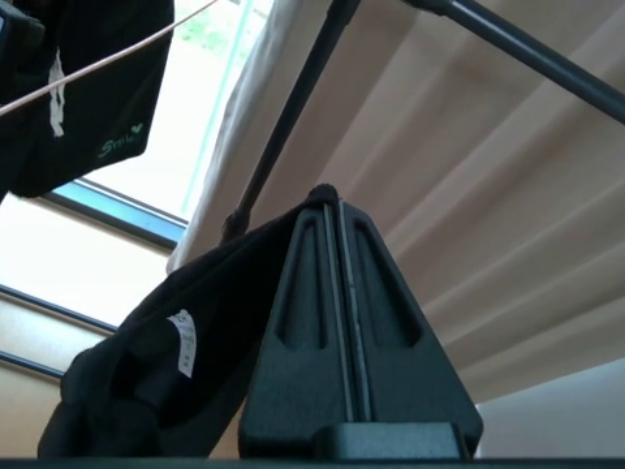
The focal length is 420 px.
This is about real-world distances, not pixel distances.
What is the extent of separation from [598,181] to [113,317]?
45.12 inches

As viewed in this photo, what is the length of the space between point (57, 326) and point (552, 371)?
4.304ft

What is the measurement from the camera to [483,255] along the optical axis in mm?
852

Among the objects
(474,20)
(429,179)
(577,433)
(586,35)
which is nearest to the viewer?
(474,20)

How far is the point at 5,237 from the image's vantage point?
1.117 m

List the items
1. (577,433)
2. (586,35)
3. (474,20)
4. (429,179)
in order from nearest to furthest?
(474,20), (586,35), (429,179), (577,433)

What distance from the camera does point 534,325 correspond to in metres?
0.985

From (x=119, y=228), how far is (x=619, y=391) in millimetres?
1400

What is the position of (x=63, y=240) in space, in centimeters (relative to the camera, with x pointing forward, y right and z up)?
(118.6, -72.0, -1.6)

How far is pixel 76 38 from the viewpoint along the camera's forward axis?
0.467 m

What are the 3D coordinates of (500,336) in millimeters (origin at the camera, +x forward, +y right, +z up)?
(1051, 466, -252)

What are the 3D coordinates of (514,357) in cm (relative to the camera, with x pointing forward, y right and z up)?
(111.5, 53.2, -32.3)

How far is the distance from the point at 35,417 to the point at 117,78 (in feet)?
2.789

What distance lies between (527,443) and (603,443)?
0.193 meters

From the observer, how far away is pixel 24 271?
1096 mm

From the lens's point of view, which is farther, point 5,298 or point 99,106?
point 5,298

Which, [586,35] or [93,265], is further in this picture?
[93,265]

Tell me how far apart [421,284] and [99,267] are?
892mm

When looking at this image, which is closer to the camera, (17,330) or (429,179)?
(429,179)

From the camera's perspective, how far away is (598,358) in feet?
3.433

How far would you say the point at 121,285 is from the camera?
3.923 feet

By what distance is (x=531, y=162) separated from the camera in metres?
0.658

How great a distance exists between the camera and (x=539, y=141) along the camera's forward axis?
62.6cm
